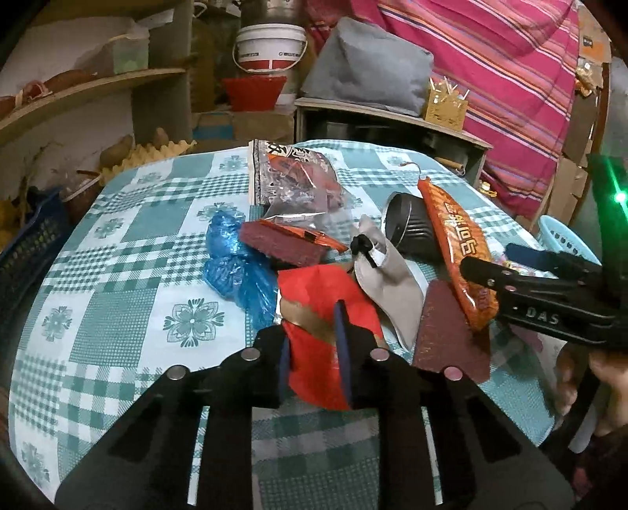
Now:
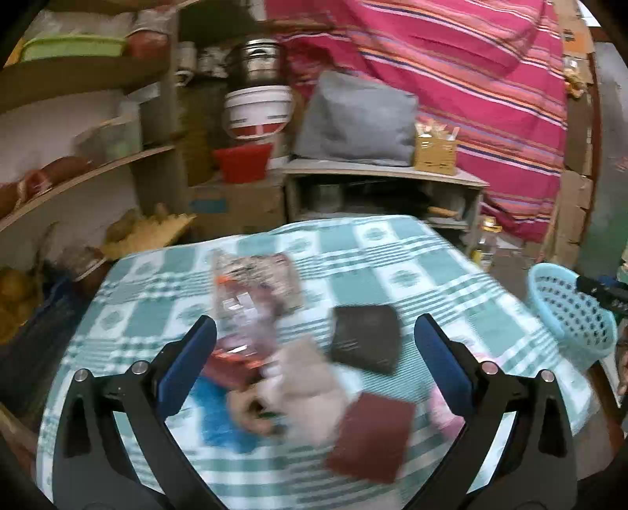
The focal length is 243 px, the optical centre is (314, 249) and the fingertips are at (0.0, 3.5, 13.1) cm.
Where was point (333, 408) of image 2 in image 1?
[415, 294]
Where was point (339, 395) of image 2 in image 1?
[416, 281]
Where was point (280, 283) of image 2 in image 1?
[326, 176]
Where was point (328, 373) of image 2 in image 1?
[400, 259]
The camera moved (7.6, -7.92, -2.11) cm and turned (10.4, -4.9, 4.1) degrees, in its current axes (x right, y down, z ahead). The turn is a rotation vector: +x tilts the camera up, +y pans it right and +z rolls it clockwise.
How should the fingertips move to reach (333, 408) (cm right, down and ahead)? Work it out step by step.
Same point in image 1: (415, 294)
Lens distortion: noticeable, but triangulation still works here
Without the rotation = (415, 294) rotated by (-10.4, 4.9, -4.1) degrees = (451, 336)
Shift in x = 451 - 333 = 118 px
Pixels from centre = 451 - 314 = 137 px
Depth = (focal length * move right - pixels from centre * move ahead) / shift = (243 * 7.6 - 137 * (-2.11)) / 118 = (1846.8 - (-289.07)) / 118 = 2135.87 / 118 = 18.1 cm
Right of the camera ≈ 1.7 cm
Down from the camera ≈ 14.0 cm
From the fingertips = (right, down, depth) - fingertips = (1.7, 14.0, 18.1) - (0.0, 3.5, 13.1) = (1.7, 10.5, 5.0) cm
Would the fingertips close on that exact spot? no
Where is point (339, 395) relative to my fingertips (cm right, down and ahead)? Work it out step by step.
Same point in image 1: (416, 281)
Lens distortion: noticeable, but triangulation still works here
Without the rotation = (416, 281) rotated by (-10.4, 4.9, -4.1) degrees = (450, 321)
Shift in x = 450 - 339 = 111 px
Pixels from centre = 450 - 314 = 136 px
Depth = (focal length * move right - pixels from centre * move ahead) / shift = (243 * 7.6 - 136 * (-2.11)) / 111 = (1846.8 - (-286.96)) / 111 = 2133.76 / 111 = 19.2 cm
Right of the camera ≈ 2.3 cm
Down from the camera ≈ 13.3 cm
From the fingertips = (right, down, depth) - fingertips = (2.3, 13.3, 19.2) - (0.0, 3.5, 13.1) = (2.3, 9.8, 6.1) cm
Would the fingertips close on that exact spot? no
